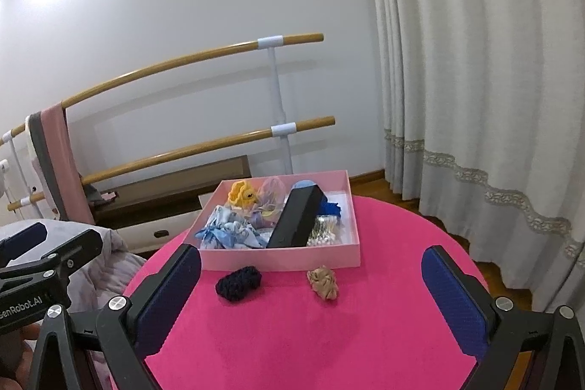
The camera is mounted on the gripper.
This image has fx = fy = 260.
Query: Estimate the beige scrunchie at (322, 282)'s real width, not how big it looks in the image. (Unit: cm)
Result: My estimate is 3.4 cm.
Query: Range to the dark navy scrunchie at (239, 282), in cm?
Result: Depth: 34.4 cm.
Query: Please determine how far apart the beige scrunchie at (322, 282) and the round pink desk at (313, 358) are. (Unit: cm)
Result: I get 10.6 cm.
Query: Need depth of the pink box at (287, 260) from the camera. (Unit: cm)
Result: It's roughly 37.3 cm from the lens.
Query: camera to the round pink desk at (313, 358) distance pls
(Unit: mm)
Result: The camera is 248 mm from the round pink desk at (313, 358).
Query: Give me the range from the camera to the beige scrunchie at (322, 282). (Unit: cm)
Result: About 32.8 cm from the camera.
